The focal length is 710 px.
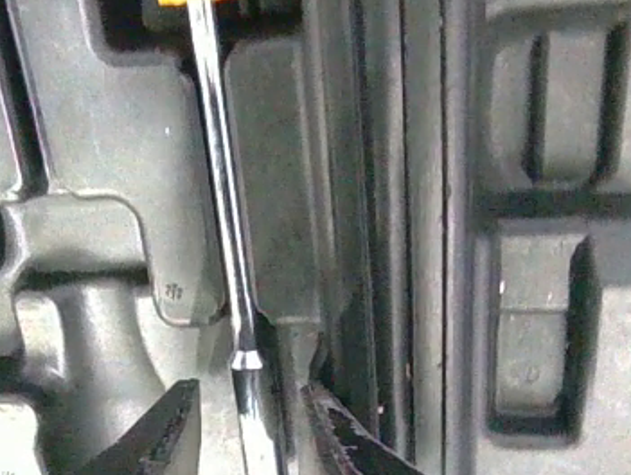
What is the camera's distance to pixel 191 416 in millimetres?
124

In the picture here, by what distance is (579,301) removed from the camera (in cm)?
12.4

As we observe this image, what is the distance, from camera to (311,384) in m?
0.134

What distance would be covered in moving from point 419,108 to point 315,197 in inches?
0.85

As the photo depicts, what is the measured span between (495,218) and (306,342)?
4.0 centimetres

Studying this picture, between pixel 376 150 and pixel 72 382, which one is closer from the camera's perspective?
pixel 376 150

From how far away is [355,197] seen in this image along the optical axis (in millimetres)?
120

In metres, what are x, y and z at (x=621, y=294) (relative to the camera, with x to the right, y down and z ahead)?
(0.050, 0.010, 0.119)

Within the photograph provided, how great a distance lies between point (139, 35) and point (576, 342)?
9.3 cm

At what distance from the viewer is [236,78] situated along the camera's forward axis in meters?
0.112

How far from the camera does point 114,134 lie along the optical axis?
12.4 centimetres

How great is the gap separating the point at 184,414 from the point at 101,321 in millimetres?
37

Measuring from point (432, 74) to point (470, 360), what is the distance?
0.050 metres

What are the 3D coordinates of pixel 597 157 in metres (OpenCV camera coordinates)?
(0.049, -0.014, 0.128)

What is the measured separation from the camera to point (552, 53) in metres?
0.125

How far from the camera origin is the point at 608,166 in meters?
0.129

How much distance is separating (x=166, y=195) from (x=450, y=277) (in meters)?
0.052

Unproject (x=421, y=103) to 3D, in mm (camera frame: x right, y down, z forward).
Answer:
(16, -21, 116)

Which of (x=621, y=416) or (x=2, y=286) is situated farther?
(x=2, y=286)

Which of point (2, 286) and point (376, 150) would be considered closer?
point (376, 150)

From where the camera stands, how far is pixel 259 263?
0.123 meters
